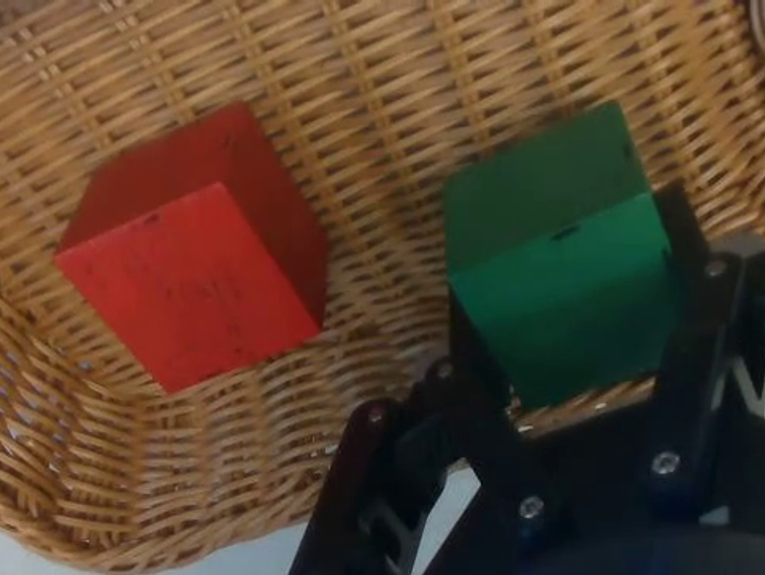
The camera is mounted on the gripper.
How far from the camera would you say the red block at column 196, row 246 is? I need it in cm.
23.8
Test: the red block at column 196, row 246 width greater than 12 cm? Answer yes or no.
No
